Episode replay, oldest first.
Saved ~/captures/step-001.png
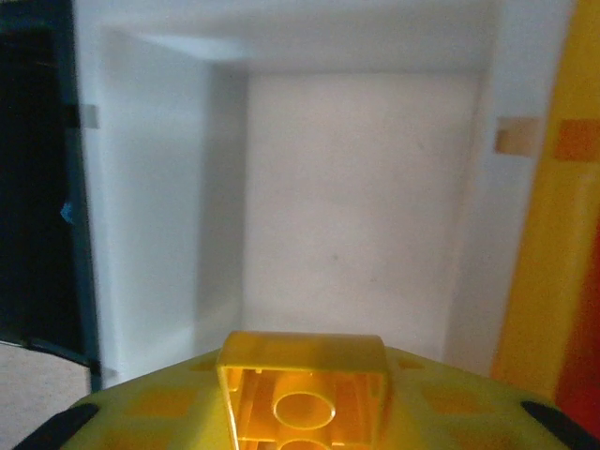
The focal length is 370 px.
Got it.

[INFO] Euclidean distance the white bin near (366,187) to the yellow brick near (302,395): 0.099 m.
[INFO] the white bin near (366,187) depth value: 0.155 m.
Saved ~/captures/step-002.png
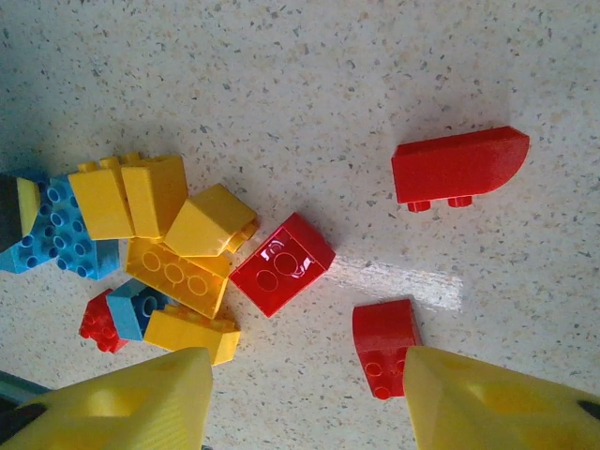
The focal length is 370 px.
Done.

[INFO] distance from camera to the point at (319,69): 0.169 m.
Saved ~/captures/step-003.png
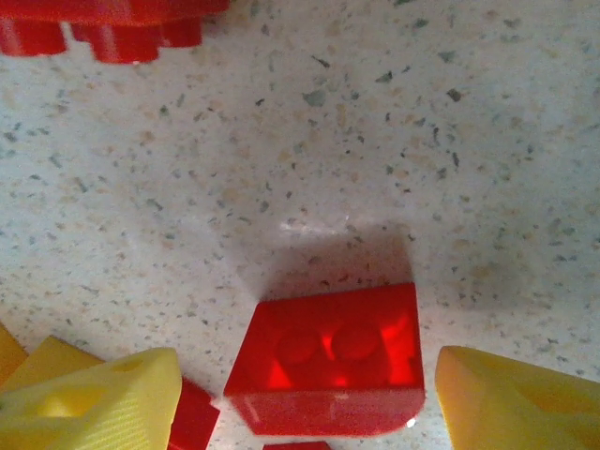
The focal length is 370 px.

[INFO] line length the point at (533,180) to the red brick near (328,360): 0.060 m.
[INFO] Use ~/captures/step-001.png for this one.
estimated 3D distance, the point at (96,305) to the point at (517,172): 0.131 m.
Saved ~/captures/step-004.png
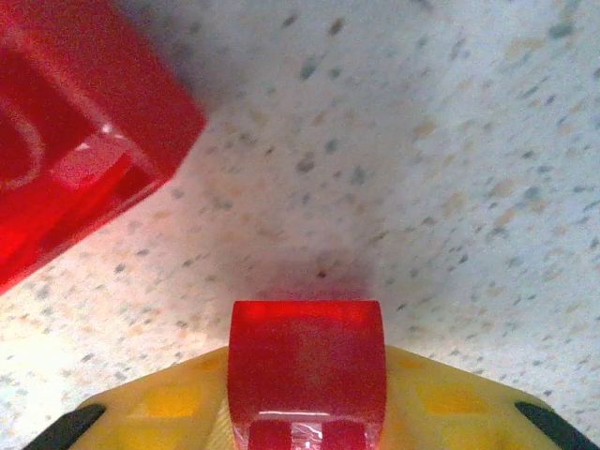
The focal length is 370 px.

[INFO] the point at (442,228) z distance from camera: 0.074 m.
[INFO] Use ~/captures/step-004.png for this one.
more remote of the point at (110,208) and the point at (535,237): The point at (535,237).
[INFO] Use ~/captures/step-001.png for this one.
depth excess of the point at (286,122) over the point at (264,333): 0.085 m.
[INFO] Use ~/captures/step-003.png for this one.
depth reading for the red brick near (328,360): 0.086 m.
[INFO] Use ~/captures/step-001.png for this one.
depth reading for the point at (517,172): 0.067 m.
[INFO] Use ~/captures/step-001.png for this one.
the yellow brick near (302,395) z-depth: 0.076 m.
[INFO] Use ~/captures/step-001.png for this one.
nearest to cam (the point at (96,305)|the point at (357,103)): The point at (96,305).
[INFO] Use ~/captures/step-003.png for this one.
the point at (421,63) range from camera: 0.069 m.
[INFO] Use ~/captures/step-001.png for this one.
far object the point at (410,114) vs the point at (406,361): The point at (410,114).
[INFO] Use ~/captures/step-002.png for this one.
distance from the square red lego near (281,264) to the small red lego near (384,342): 0.066 m.
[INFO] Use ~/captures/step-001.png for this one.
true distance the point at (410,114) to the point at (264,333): 0.106 m.
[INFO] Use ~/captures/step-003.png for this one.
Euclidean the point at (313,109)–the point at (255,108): 0.013 m.
